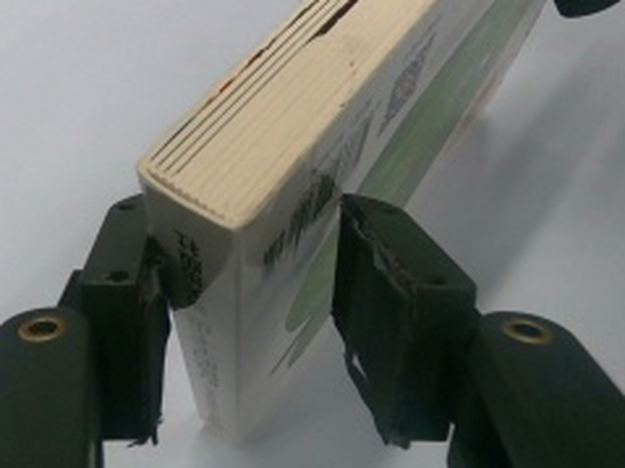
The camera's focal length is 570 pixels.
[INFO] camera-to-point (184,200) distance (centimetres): 8
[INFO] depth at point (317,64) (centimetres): 9
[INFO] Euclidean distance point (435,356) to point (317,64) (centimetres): 5
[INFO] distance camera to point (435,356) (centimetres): 8
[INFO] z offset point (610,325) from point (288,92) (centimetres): 13
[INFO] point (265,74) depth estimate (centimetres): 9
